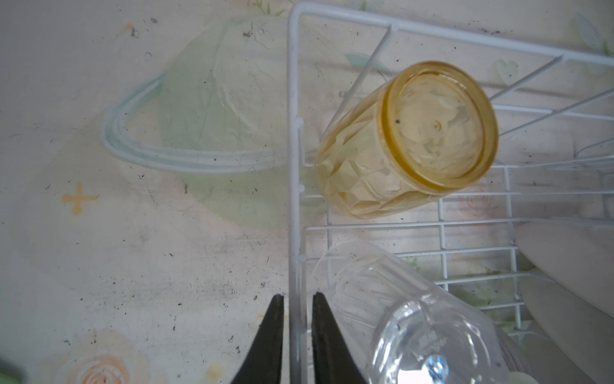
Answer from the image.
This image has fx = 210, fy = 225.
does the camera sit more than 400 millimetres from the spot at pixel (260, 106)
no
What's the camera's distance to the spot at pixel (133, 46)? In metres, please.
0.187 metres
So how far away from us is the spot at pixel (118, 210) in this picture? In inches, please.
6.9 inches
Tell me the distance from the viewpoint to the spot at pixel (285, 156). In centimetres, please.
20.4 centimetres
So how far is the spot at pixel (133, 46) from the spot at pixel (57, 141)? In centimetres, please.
9.5 centimetres
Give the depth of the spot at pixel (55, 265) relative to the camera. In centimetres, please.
16.4 centimetres
